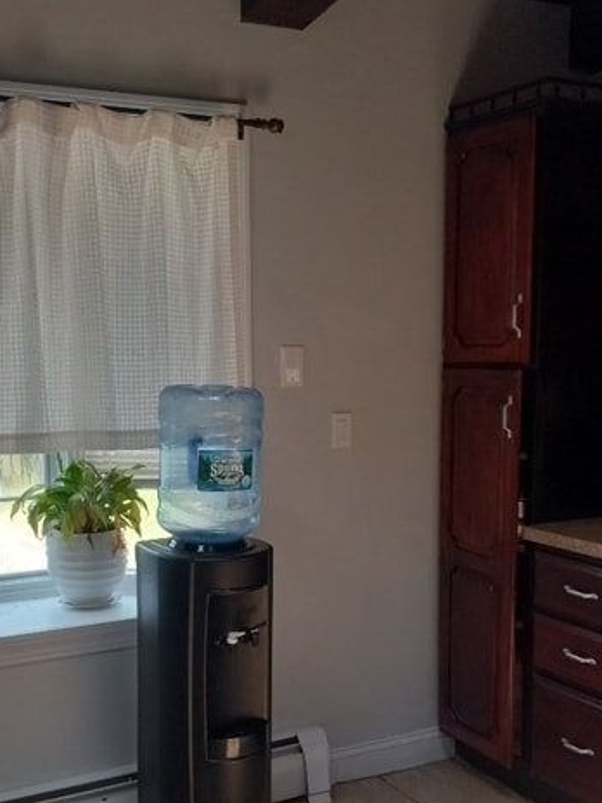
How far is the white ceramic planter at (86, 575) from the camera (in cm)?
293.8
